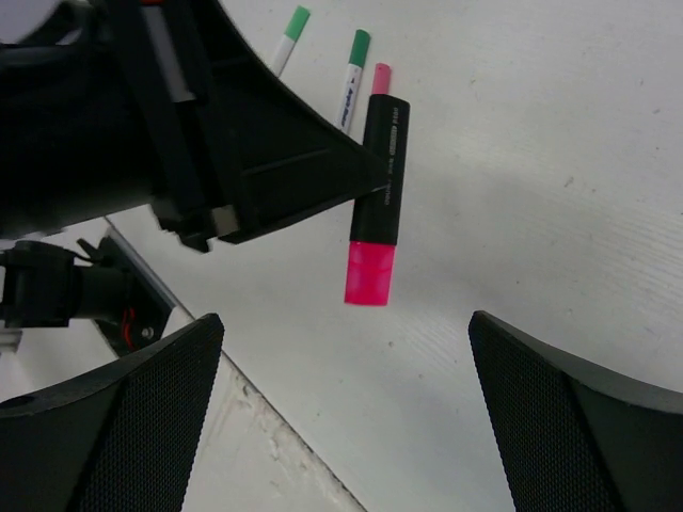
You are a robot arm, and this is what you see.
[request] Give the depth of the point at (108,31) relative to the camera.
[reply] 12.0 centimetres
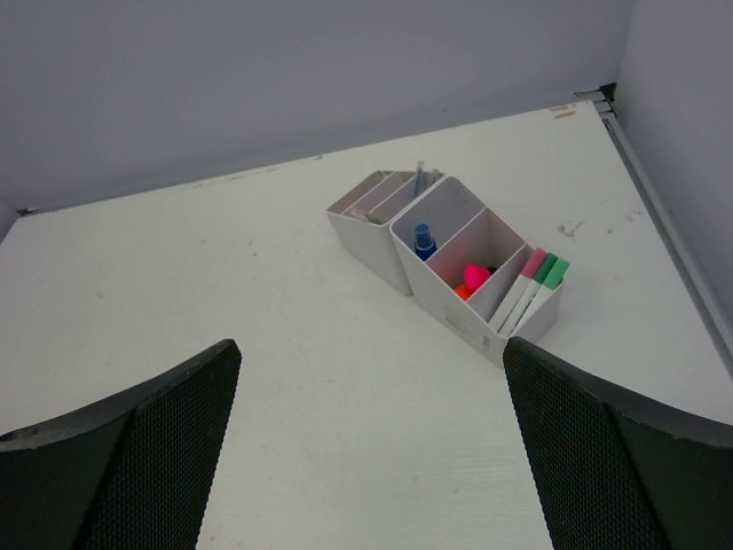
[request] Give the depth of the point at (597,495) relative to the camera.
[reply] 8.8 centimetres
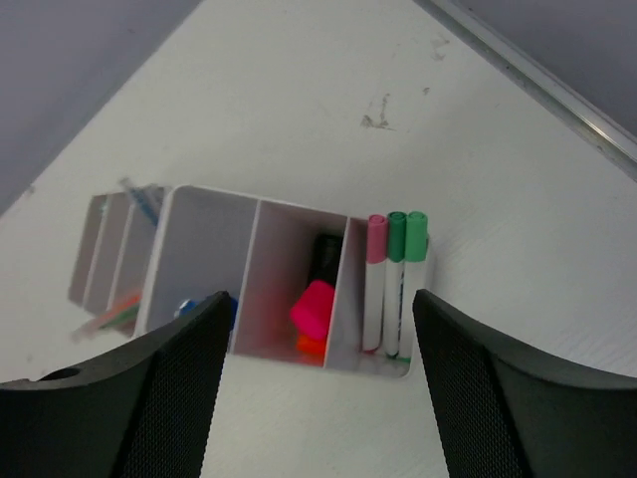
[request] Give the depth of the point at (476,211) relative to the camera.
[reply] 30.4 centimetres
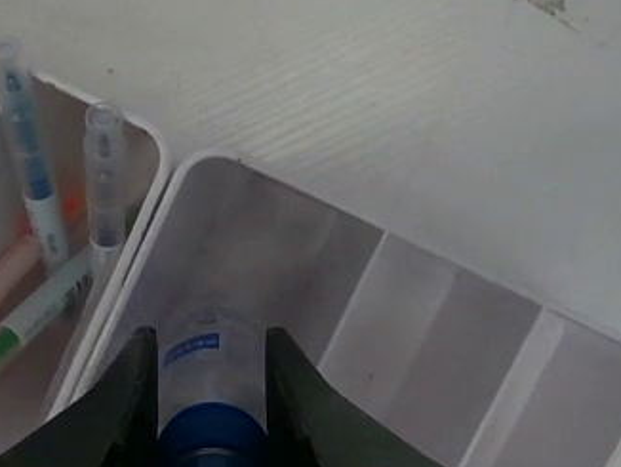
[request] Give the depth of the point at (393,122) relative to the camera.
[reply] 29.3 centimetres
